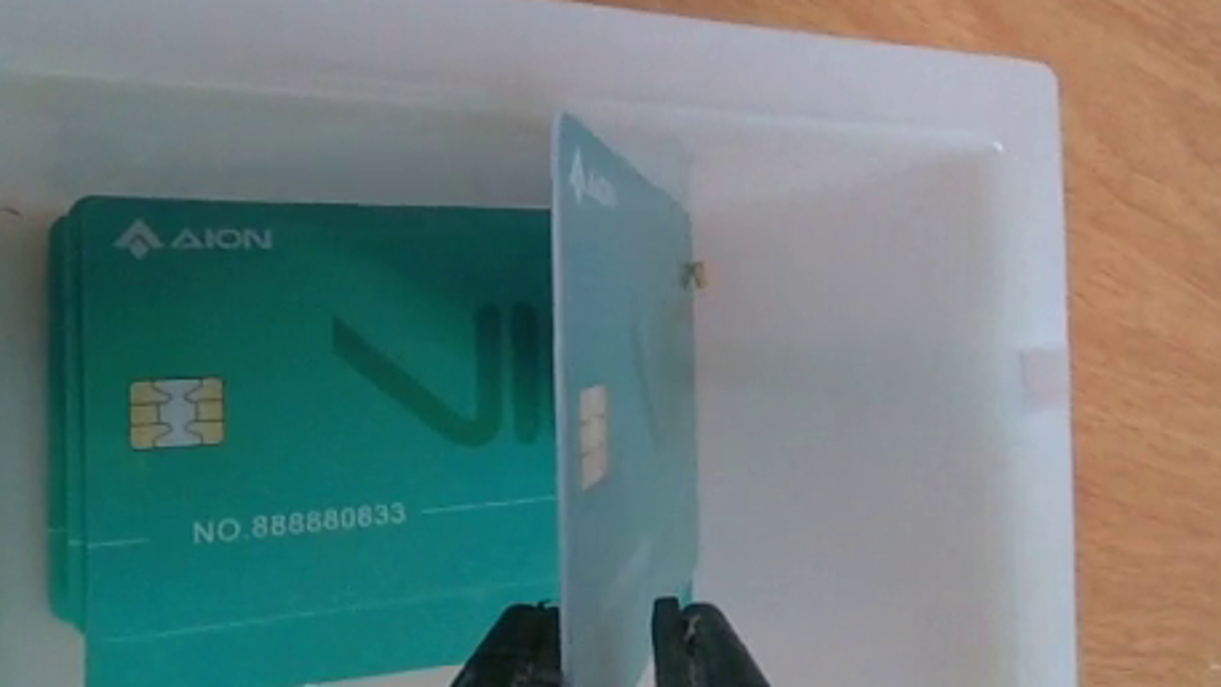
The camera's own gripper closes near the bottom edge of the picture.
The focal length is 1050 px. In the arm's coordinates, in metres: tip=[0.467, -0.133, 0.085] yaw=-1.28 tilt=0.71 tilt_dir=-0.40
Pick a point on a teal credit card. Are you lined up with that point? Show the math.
Teal credit card: pixel (303, 402)
Spot straight below the gripper: (423, 565)
Gap right in the image ≈ -0.017 m
Gap up in the image ≈ 0.023 m
Image right, in the arm's axes = (cos(yaw), sin(yaw)) = (cos(-1.28), sin(-1.28)) = (0.287, -0.958)
Image up, in the arm's axes = (-sin(yaw), cos(yaw)) = (0.958, 0.287)
Move = gap right × image right + gap up × image up = -0.017 × (0.287, -0.958) + 0.023 × (0.958, 0.287) = (0.017, 0.023) m
New position = tip + move = (0.467, -0.133) + (0.017, 0.023) = (0.484, -0.110) m
Length of the move = √(0.017² + 0.023²) = 0.029 m
Lined up (within 0.02 m)? 0.029 ≥ 0.02, so no
